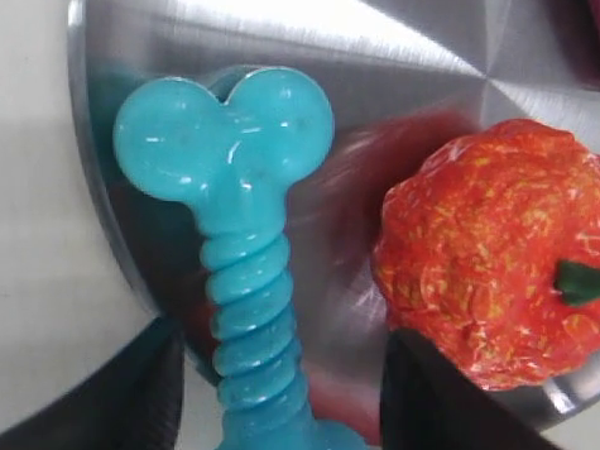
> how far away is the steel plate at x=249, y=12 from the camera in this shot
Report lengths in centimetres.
I'd estimate 17.7 cm.
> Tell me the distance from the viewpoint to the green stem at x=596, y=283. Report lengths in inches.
Around 6.7 in.
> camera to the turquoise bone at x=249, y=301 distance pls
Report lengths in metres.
Roughly 0.163 m.
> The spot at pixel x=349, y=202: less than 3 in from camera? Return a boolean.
False
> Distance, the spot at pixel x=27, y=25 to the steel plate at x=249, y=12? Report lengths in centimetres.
About 6.0 cm.
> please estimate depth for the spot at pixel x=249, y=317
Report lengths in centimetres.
16.4 cm or so.
